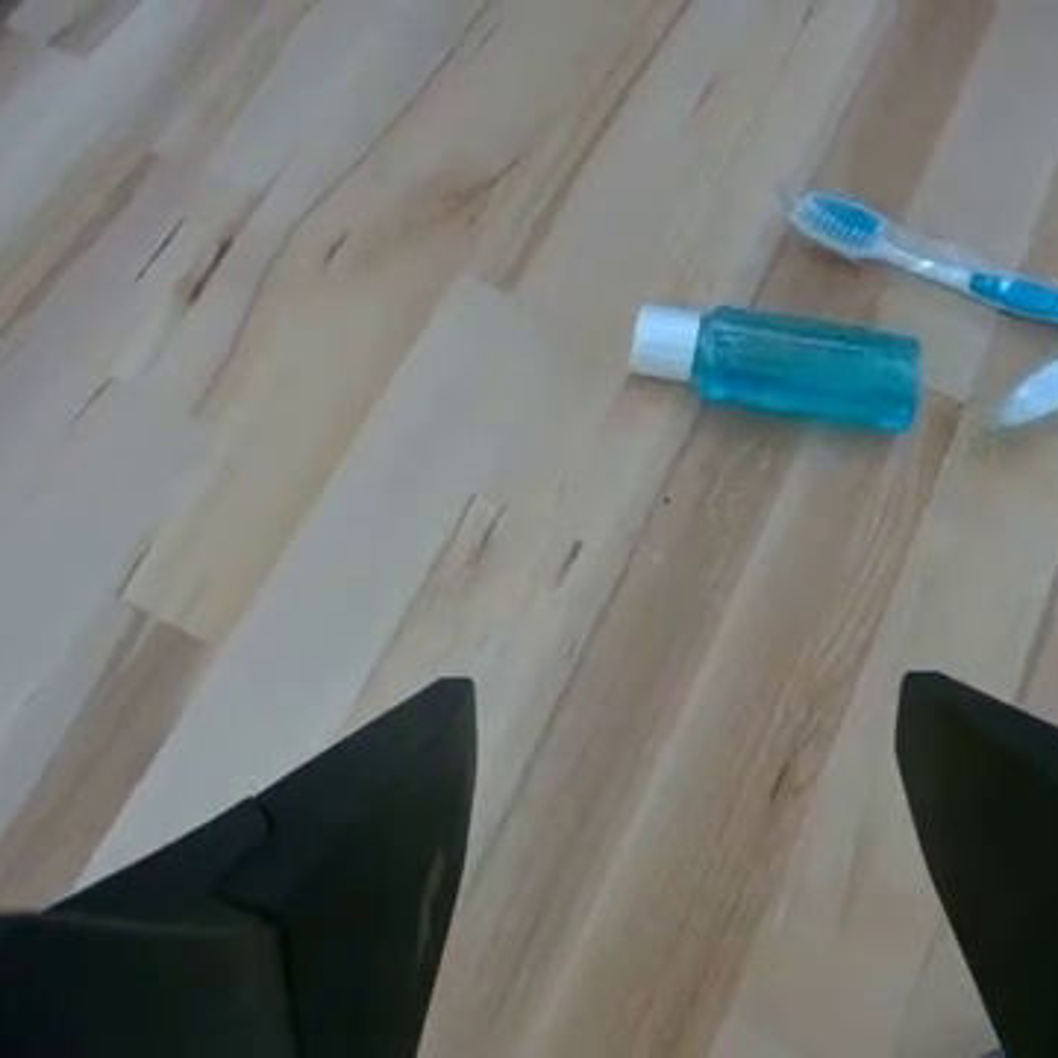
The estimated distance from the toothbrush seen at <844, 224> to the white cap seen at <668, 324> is 7.3 cm.
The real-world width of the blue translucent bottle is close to 2.9 cm.
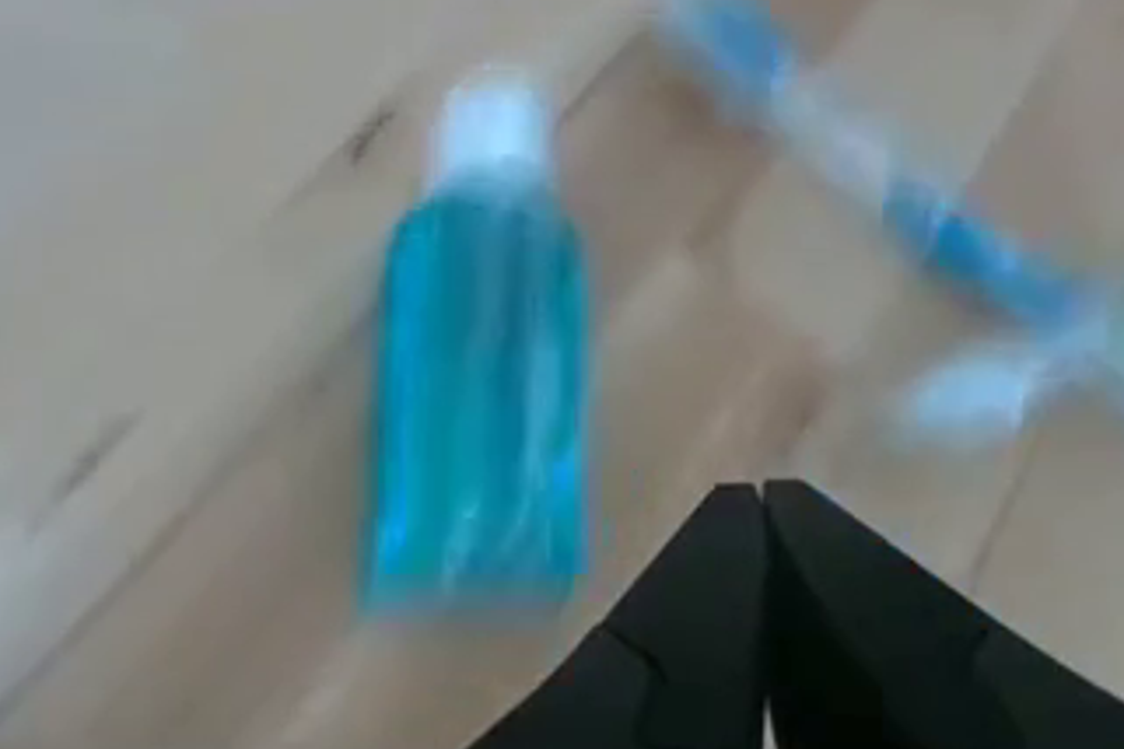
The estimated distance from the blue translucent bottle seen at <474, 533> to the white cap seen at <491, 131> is 7.9 cm.
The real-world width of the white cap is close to 2.2 cm.
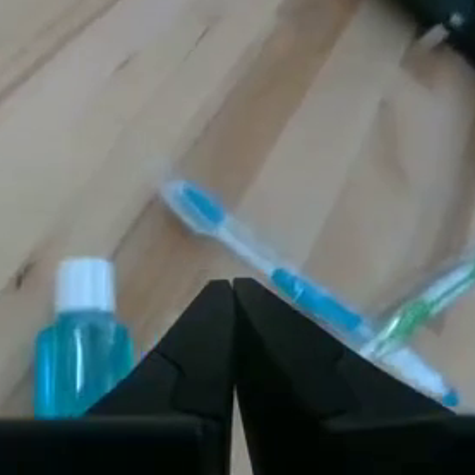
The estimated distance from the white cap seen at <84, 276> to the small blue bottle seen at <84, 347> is 2.6 cm.
